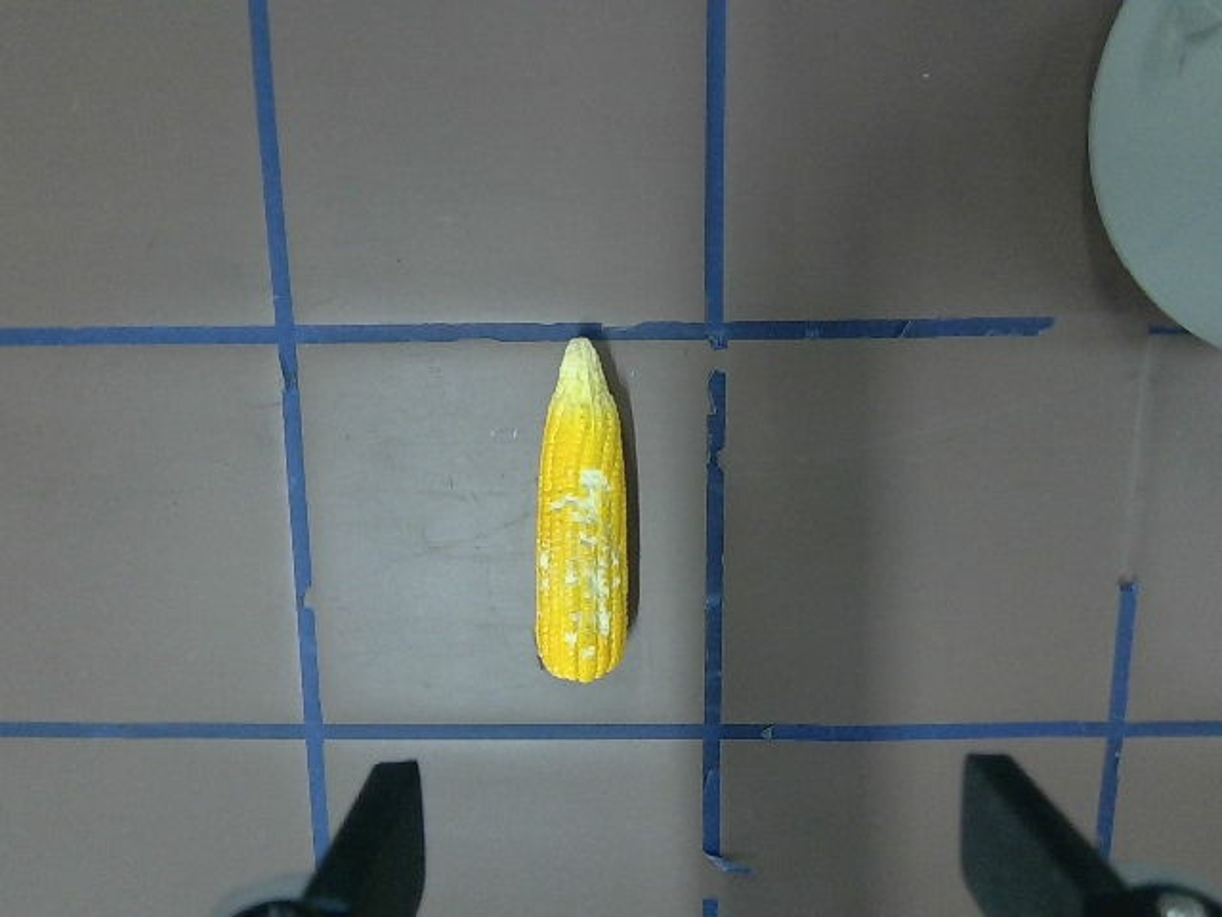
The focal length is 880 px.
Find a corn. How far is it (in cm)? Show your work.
Location: (583, 497)
Endpoints: (581, 681), (586, 341)
Size in pixels = sqrt((586 - 581)**2 + (681 - 341)**2) = 340 px
True size ~ 18.6 cm
Depth = focal length * true size / size in pixels = 880 * 18.6 / 340 = 48.1 cm
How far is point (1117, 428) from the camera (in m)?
0.493
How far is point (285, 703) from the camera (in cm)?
53.4
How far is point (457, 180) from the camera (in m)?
0.475
